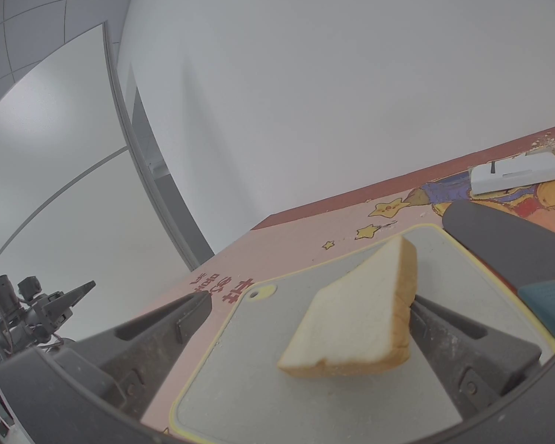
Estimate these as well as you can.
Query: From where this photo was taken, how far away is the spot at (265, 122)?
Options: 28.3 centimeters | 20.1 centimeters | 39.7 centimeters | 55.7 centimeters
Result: 55.7 centimeters
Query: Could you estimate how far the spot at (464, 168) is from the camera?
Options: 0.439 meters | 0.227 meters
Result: 0.227 meters
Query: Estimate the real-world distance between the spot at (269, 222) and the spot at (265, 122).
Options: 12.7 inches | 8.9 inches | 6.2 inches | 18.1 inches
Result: 12.7 inches
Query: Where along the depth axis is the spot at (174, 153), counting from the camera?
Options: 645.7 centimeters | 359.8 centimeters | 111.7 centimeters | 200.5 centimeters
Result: 111.7 centimeters
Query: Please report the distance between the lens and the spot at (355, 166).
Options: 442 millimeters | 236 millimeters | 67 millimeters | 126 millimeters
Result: 442 millimeters
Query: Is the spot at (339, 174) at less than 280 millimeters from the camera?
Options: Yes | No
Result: No
